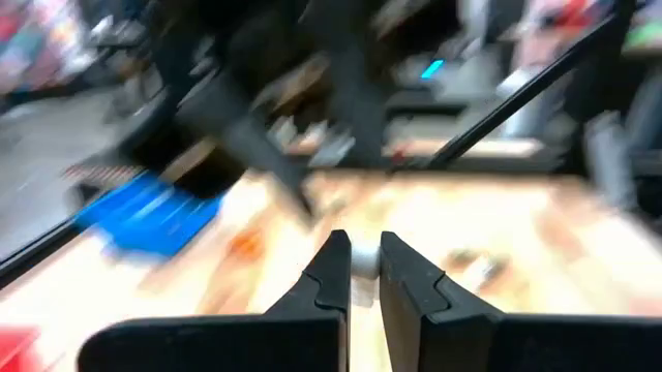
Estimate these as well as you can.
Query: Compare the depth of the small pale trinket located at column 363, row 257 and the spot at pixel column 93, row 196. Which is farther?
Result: The spot at pixel column 93, row 196 is deeper.
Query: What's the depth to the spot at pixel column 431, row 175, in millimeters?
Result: 578 millimeters.
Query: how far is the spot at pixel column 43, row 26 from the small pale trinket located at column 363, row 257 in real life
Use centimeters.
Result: They're about 583.2 centimeters apart.
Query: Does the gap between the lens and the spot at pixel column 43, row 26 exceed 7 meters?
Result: No.
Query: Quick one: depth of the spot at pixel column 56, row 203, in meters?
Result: Its depth is about 2.301 meters.
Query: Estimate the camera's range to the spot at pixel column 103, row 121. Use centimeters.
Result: About 401.4 centimeters.
